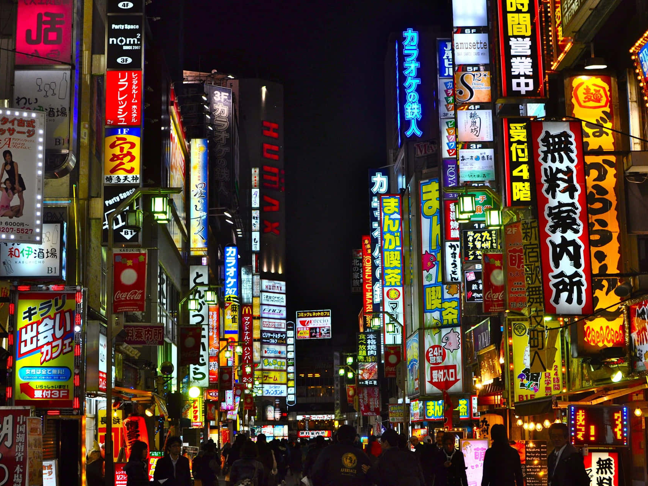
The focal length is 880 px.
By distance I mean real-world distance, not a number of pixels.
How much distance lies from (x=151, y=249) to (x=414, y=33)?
91.2 feet

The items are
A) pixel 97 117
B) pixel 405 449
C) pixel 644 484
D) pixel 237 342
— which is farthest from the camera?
pixel 237 342

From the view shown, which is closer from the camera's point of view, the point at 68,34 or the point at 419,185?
the point at 68,34

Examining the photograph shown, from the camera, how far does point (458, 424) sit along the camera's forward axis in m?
49.4

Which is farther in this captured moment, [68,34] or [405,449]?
[68,34]

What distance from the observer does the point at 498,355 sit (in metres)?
36.0

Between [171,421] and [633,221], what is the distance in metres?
30.3

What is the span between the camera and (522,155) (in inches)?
866

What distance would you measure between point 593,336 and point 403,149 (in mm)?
41740

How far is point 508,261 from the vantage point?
2590 cm

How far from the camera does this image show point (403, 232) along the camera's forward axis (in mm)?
60535

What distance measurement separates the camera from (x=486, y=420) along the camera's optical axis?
3782 cm

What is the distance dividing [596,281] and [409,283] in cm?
3994

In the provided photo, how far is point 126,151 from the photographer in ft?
91.6

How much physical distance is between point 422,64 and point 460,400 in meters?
22.0

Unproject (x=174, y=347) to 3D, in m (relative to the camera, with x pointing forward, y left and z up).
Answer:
(45.74, 7.74, -5.42)

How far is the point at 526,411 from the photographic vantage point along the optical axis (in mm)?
26828

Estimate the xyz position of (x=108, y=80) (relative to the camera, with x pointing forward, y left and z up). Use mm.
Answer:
(28020, 6852, 5166)

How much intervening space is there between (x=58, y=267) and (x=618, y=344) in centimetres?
1309

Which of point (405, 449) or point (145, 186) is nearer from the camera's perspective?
point (405, 449)

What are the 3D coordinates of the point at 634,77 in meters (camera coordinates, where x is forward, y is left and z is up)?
(19.97, -7.09, 3.77)

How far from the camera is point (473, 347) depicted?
43964 mm

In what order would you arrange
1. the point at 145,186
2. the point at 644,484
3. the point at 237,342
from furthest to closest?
the point at 237,342 > the point at 145,186 > the point at 644,484
